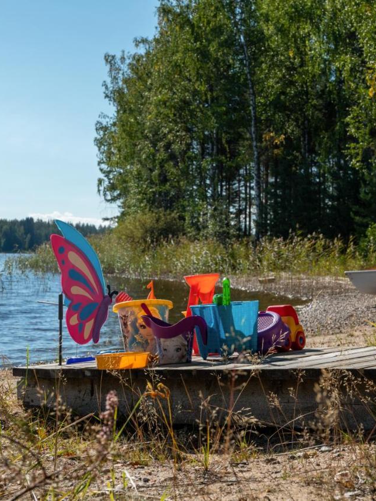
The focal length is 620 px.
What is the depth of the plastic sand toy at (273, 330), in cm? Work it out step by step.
Edges: (264, 311), (264, 354)
Physical span ~ 35.1 cm
Apparent span = 354 - 311 = 43 px
Depth = focal length * physical span / apparent span = 620 * 35.1 / 43 = 506.1 cm
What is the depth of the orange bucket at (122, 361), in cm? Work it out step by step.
Edges: (95, 361), (149, 359)
Physical span ~ 38.0 cm
Apparent span = sqrt((149 - 95)**2 + (361 - 359)**2) = 54 px
Depth = focal length * physical span / apparent span = 620 * 38.0 / 54 = 436.3 cm
